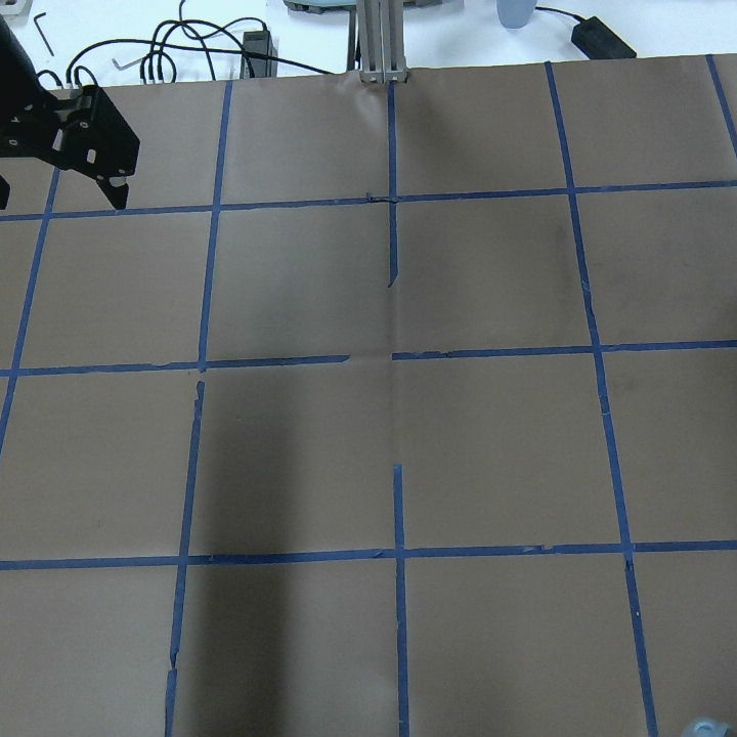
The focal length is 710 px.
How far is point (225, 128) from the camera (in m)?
1.048
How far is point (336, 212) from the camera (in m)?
0.984
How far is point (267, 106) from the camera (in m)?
1.064
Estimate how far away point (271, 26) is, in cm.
123.2
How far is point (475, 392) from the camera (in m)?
0.862
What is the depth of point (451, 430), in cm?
83.9
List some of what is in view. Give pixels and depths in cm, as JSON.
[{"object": "black power adapter", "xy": [590, 35], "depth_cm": 117.2}, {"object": "blue cup on desk", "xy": [512, 13], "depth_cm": 118.4}, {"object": "black allen key", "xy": [36, 17], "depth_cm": 129.1}]
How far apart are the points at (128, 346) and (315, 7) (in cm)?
70.6
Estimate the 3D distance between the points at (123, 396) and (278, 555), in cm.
28.2
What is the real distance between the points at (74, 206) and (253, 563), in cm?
57.2
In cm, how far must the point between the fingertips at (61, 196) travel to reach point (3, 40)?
15.3
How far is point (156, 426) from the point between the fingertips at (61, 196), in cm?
38.7
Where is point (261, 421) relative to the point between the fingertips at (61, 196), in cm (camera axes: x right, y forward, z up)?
9.6, 32.5, -19.3
